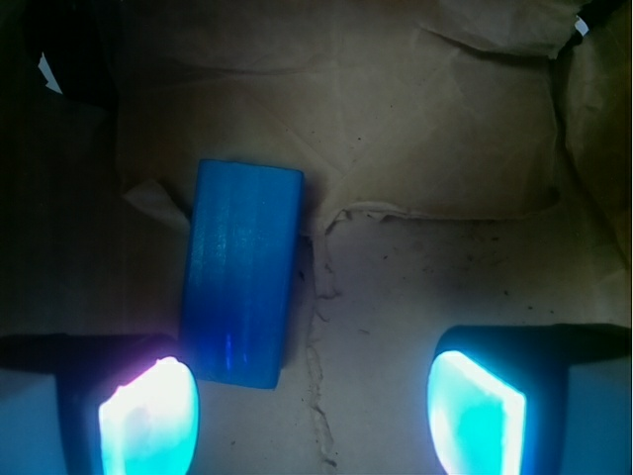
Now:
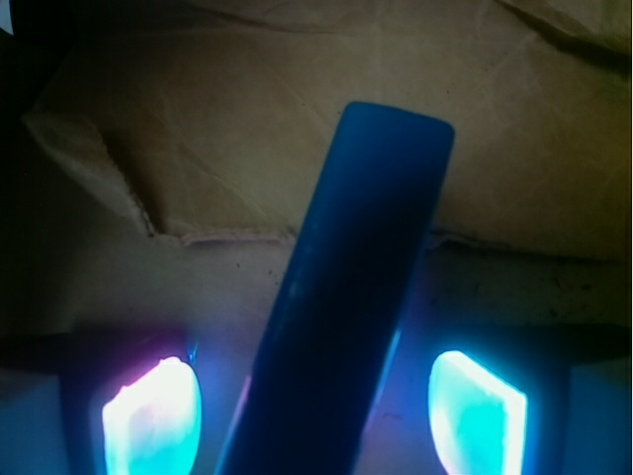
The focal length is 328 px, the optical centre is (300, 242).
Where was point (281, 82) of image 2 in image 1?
[270, 115]
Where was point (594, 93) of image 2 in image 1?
[506, 91]
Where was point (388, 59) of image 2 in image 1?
[345, 87]
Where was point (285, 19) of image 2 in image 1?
[267, 66]
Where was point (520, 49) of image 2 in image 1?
[446, 64]
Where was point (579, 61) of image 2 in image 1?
[495, 66]
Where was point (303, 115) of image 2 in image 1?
[287, 137]
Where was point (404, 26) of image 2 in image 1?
[355, 59]
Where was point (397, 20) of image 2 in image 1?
[349, 55]
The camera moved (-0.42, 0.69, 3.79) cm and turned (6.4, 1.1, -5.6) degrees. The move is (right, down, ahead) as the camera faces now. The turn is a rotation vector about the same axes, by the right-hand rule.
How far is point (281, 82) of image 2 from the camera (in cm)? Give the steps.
Same point in image 1: (270, 115)
Lens distortion: small
With the camera's turn undone = (270, 115) rotated by (-6.4, -1.1, 5.6) degrees = (275, 153)
Parallax in y = 153 - 82 = 71 px
Pixels from centre = 153 - 242 = -89 px
Depth = (focal length * move down - pixels from centre * move ahead) / parallax = (328 * 0.69 - (-89) * 3.79) / 71 = (226.32 - (-337.31)) / 71 = 563.63 / 71 = 7.9 cm
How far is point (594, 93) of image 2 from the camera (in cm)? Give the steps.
Same point in image 1: (506, 91)
Lens distortion: too large to triangulate
Depth by eye: about 7.9 cm
